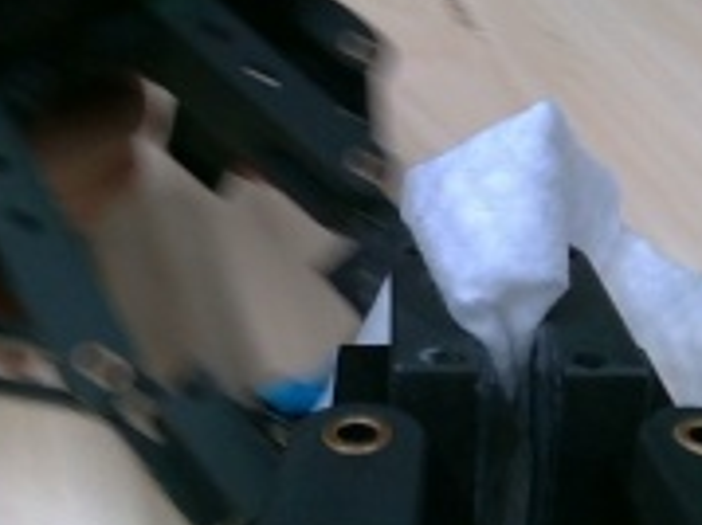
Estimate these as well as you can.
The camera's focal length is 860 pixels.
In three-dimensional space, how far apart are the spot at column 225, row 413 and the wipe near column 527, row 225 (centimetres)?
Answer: 5.6
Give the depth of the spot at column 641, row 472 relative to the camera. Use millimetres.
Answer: 66
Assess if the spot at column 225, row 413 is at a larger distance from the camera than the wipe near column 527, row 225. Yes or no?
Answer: Yes
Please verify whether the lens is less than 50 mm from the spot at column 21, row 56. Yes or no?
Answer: No
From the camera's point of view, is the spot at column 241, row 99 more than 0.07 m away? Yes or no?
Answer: Yes
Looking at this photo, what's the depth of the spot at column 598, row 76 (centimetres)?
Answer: 26.3
